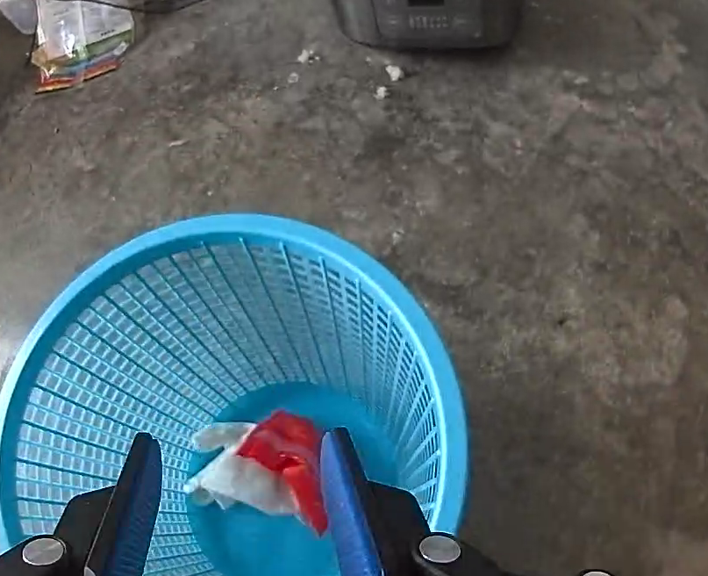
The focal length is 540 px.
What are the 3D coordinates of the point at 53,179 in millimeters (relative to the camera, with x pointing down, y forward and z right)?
(-153, 637, -397)

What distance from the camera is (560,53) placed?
23.71 inches

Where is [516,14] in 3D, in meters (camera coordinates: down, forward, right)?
(-0.322, 0.570, 0.207)

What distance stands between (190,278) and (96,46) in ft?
2.018

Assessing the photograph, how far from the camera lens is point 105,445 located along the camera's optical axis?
0.326 metres

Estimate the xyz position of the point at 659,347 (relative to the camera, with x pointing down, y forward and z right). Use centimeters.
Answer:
(4.9, 44.4, 28.7)

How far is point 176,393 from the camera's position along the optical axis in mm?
385

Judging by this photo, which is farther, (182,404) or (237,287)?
(182,404)

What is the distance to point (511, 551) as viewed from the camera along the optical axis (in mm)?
393

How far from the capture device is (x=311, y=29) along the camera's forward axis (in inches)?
26.53

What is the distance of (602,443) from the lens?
418mm

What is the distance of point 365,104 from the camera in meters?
0.601

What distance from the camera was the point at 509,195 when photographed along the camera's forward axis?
0.528 metres

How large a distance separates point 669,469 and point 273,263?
0.380 meters

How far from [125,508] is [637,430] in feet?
1.479

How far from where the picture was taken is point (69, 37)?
0.716 metres

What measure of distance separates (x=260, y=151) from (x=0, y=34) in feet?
2.514

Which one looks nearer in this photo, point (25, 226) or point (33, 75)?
point (25, 226)

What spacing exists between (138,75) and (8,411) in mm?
591

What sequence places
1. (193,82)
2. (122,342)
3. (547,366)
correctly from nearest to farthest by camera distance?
1. (122,342)
2. (547,366)
3. (193,82)

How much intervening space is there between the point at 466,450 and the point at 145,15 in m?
0.817

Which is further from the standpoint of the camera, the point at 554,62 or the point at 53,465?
the point at 554,62

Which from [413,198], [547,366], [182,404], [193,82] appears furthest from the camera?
[193,82]
